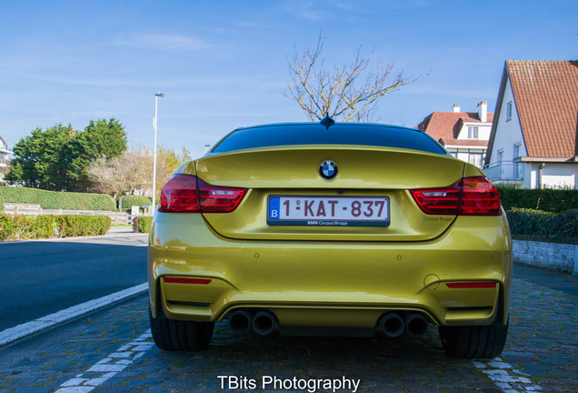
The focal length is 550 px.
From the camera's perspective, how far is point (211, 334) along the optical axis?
3832mm

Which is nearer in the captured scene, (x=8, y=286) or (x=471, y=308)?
(x=471, y=308)

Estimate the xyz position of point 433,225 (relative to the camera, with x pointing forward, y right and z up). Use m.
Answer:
(2.94, 0.78, -0.15)

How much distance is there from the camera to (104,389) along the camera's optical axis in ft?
9.69

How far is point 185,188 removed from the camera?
3.11 m

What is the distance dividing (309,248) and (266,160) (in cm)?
55

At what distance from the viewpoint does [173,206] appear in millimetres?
3119

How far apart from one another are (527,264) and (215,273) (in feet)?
37.3

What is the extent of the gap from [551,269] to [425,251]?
31.4ft

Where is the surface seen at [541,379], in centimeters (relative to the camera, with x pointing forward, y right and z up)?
(327, 151, -110)

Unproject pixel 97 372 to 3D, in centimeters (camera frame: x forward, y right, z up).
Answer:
(329, -116, -106)

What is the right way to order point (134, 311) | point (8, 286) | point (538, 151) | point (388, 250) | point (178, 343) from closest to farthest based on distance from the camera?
point (388, 250) → point (178, 343) → point (134, 311) → point (8, 286) → point (538, 151)

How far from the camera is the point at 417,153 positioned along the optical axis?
3.05 m

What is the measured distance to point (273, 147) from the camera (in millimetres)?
3107

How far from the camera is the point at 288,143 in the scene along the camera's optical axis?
11.6 feet

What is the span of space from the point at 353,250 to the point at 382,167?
491 mm

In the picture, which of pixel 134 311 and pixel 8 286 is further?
pixel 8 286

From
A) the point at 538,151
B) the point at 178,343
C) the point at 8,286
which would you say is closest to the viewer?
the point at 178,343

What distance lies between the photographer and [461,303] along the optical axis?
292 centimetres

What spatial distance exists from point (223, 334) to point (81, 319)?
5.26 ft

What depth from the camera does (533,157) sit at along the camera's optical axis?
27891mm

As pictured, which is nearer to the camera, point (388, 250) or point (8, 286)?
point (388, 250)

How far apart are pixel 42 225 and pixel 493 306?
812 inches
